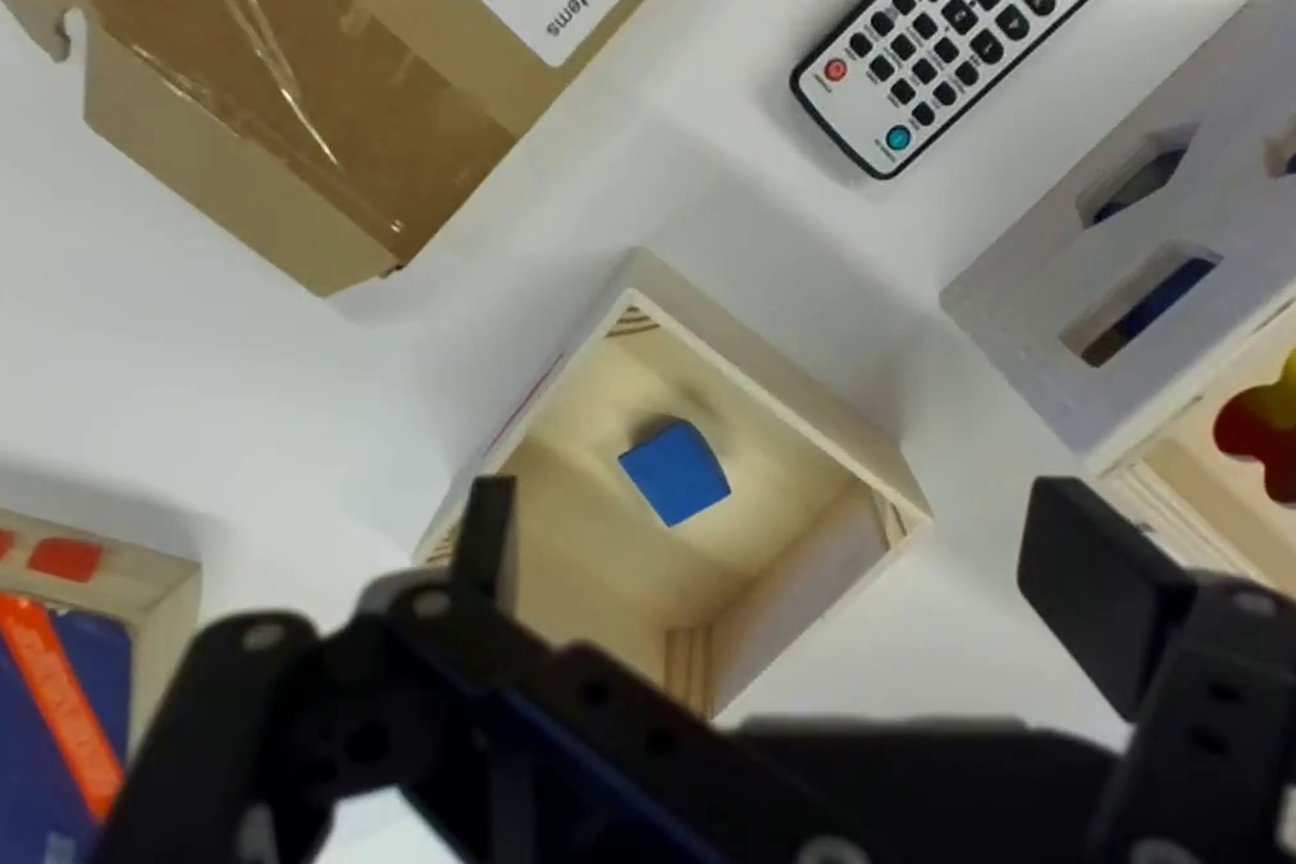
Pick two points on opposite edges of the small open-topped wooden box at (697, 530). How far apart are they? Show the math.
Real span ≈ 13.5 cm
Opposite edges: (526, 399), (815, 620)
Span in the image = √((815 − 526)² + (620 − 399)²) = 364 px
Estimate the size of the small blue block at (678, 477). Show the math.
Real span ≈ 3.6 cm
Opposite edges: (652, 436), (700, 510)
Span in the image = √((700 − 652)² + (510 − 436)²) = 88 px
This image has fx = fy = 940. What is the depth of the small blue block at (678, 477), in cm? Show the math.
Distance from the camera = focal length × real span ÷ span in the image = 940 × 3.6 ÷ 88 = 38.5 cm
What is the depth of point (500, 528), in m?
0.137
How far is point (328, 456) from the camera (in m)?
0.403
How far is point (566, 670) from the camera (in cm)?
9.5
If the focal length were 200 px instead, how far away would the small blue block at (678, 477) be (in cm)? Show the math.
Distance from the camera = focal length × real span ÷ span in the image = 200 × 3.6 ÷ 88 = 8.2 cm
